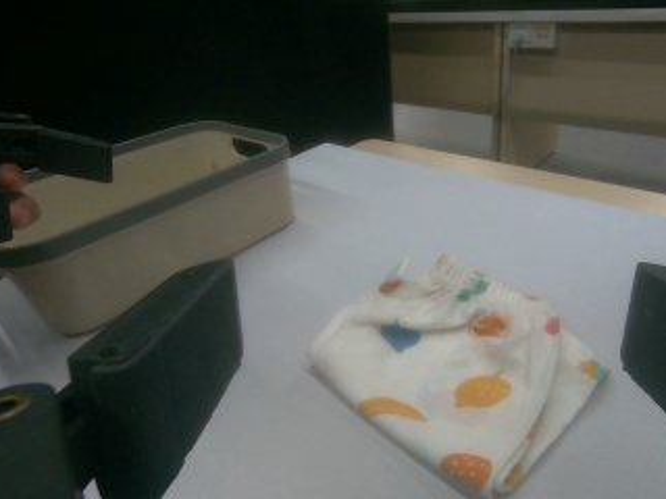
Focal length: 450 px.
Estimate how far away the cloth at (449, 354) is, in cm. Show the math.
Actual span ~ 15.7 cm
Edge pixels: (374, 291), (553, 440)
Span in the image = sqrt((553 - 374)**2 + (440 - 291)**2) = 233 px
Depth = focal length * actual span / span in the image = 450 * 15.7 / 233 = 30.3 cm
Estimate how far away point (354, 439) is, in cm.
26.1
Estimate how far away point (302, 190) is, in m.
0.57
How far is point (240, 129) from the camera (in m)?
0.52
